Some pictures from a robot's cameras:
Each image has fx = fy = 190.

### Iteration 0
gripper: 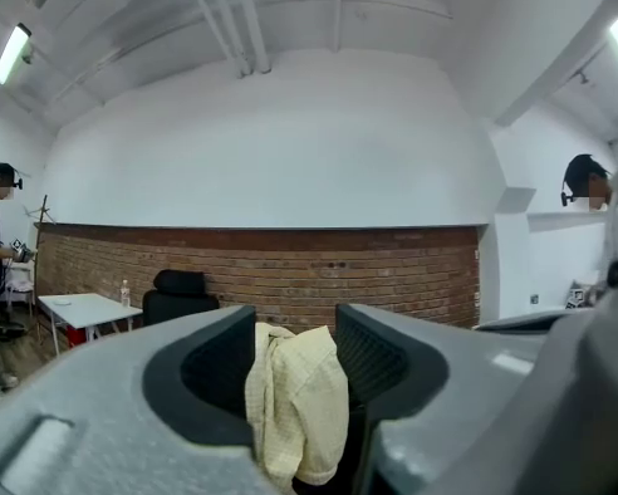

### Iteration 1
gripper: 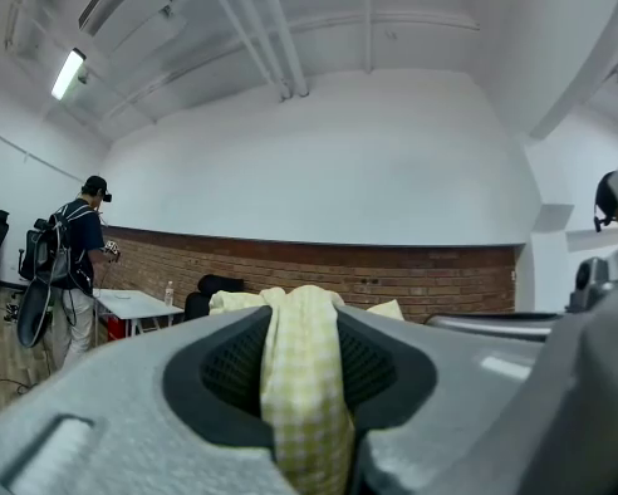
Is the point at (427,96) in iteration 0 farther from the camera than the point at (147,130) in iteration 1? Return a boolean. false
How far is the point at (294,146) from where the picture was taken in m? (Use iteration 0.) 1.170
